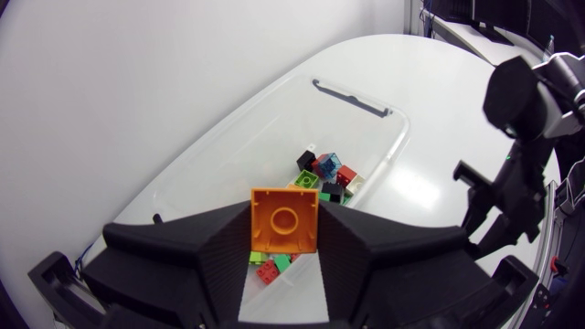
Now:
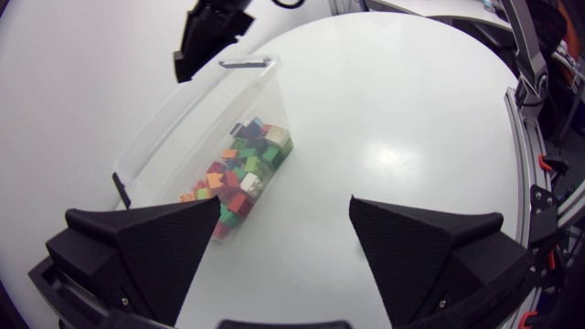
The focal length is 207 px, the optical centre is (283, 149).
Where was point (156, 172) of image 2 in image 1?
[209, 203]
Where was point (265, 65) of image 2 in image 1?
[385, 115]
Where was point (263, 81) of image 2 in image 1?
[394, 153]
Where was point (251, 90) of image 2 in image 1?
[384, 165]
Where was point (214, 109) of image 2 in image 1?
[289, 132]
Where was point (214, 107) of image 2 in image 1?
[289, 130]
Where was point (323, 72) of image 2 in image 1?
[400, 107]
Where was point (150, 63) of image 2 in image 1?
[203, 41]
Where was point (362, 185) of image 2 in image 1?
hidden
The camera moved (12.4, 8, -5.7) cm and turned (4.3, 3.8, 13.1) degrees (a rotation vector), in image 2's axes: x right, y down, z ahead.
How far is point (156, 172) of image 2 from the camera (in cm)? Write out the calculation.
Same point in image 1: (209, 203)
Lens distortion: too large to triangulate
Depth by eye ≈ 31.7 cm
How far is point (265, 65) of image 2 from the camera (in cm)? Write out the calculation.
Same point in image 1: (385, 115)
Lens distortion: too large to triangulate
Depth by eye ≈ 30.2 cm
